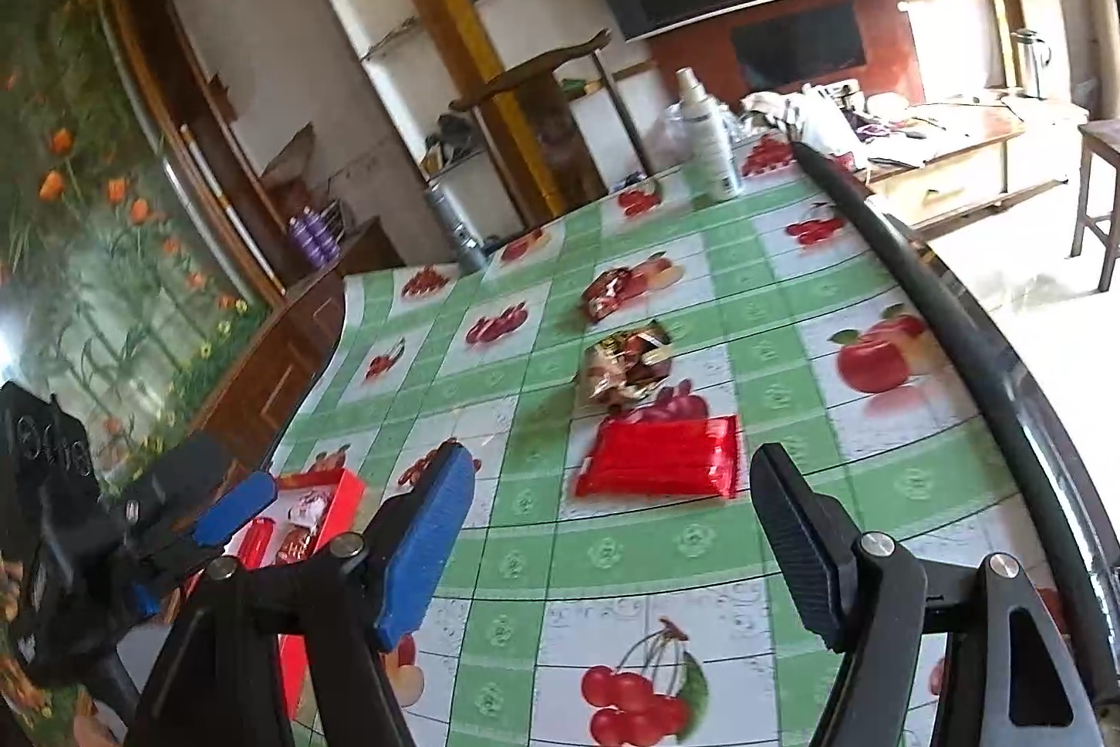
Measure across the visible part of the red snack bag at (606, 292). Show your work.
Actual size ≈ 6.4 cm
Endpoints: (585, 314), (629, 270)
Apparent size = √((629 - 585)² + (314 - 270)²) = 62 px
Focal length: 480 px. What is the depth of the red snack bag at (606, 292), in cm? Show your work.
Distance from the camera = focal length × actual size / apparent size = 480 × 6.4 / 62 = 49.5 cm
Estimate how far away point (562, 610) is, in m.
0.25
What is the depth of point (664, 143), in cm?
152.6
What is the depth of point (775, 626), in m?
0.20
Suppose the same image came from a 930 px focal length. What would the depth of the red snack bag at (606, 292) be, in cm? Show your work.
Distance from the camera = focal length × actual size / apparent size = 930 × 6.4 / 62 = 96.0 cm
